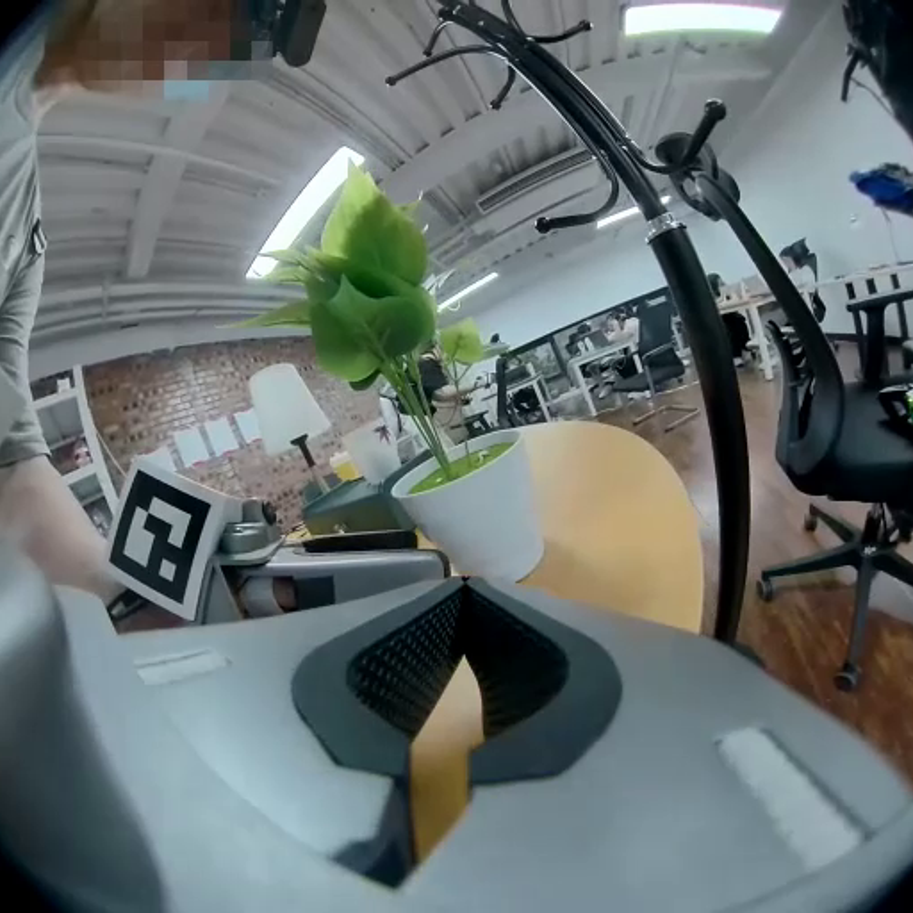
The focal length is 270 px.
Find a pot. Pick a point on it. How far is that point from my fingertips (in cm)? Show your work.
Where the fingertips would meet: pixel (446, 574), depth ≈ 10.7 cm
Pot: pixel (477, 509), depth ≈ 15.2 cm
Ahead = object depth − fingertip depth = 15.2 − 10.7 = 4.5 cm
Right of the fingertips ≈ 1.5 cm
Down from the fingertips ≈ -1.7 cm
Distance = √(ahead² + right² + down²) = √(4.5² + 1.5² + (-1.7)²) = 5.0 cm
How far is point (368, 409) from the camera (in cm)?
339.5
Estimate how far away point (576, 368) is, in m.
2.989
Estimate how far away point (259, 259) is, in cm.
135.5
